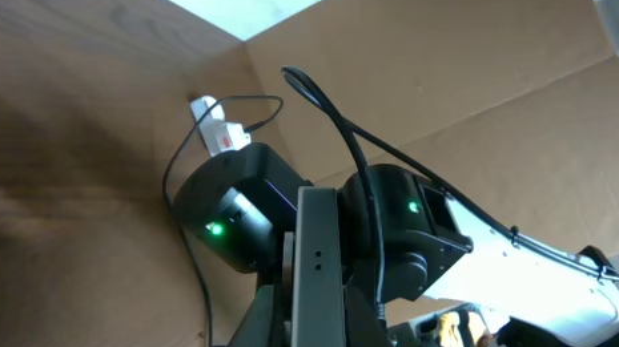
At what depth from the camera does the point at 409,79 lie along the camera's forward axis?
0.98m

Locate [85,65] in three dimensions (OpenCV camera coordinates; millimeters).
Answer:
(-256, -124, 497)

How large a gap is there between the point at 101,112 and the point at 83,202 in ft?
0.41

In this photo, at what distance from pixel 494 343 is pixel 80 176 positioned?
17.49 inches

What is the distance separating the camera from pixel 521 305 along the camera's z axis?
31.7 cm

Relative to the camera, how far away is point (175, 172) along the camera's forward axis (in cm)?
58.8

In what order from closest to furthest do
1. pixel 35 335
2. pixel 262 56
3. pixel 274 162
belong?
pixel 274 162, pixel 35 335, pixel 262 56

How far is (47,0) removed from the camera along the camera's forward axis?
18.71 inches

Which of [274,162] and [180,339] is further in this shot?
[180,339]

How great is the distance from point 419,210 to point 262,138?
2.391 ft

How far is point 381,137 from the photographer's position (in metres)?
1.01

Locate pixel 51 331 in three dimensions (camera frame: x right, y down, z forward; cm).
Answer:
(-19.6, 12.0, 33.8)

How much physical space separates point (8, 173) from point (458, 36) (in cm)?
87.5

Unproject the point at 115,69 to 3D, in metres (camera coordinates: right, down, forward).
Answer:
(-0.246, -0.132, 0.550)

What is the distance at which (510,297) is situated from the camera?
31.0 cm

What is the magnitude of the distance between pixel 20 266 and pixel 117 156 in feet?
0.59

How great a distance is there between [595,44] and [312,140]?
64.9cm

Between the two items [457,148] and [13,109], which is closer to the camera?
[13,109]

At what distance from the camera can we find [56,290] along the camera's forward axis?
356mm

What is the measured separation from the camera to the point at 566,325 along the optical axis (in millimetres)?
333

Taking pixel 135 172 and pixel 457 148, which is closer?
pixel 135 172

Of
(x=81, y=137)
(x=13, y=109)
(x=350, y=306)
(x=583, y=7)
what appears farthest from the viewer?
(x=583, y=7)

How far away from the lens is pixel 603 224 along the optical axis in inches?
34.40
